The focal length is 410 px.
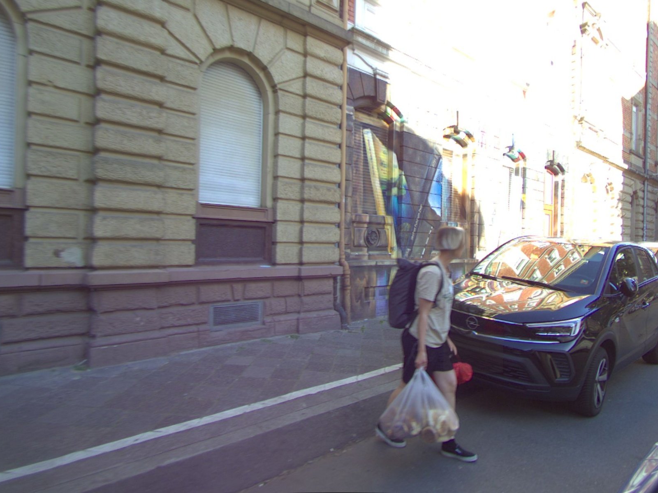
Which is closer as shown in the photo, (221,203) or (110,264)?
(110,264)

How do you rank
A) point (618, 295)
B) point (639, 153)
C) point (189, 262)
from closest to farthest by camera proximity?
point (618, 295) → point (189, 262) → point (639, 153)

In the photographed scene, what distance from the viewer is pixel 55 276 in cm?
432

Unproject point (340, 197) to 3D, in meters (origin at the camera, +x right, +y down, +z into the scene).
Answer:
(0.19, -0.78, 6.74)

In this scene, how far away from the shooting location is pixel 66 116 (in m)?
4.42

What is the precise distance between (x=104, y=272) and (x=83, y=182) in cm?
99

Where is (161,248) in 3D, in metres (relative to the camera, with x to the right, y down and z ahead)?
(-1.95, 0.02, 4.84)

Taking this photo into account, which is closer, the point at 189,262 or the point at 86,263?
the point at 86,263

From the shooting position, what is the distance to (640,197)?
18.1m

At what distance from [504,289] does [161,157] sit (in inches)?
161

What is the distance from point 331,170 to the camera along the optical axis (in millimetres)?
6413

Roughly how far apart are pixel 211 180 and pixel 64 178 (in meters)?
1.71

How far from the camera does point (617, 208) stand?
15.9 metres

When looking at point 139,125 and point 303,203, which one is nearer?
point 139,125

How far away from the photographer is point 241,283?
559cm

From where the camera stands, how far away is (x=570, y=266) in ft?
14.1

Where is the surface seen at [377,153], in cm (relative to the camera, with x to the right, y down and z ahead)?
(94, -173, 781)

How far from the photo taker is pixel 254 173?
19.9 feet

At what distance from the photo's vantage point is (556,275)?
13.6 feet

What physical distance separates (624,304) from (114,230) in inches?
215

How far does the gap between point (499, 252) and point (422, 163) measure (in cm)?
363

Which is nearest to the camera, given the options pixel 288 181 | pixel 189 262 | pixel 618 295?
pixel 618 295

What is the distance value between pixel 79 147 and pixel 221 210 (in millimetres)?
1718
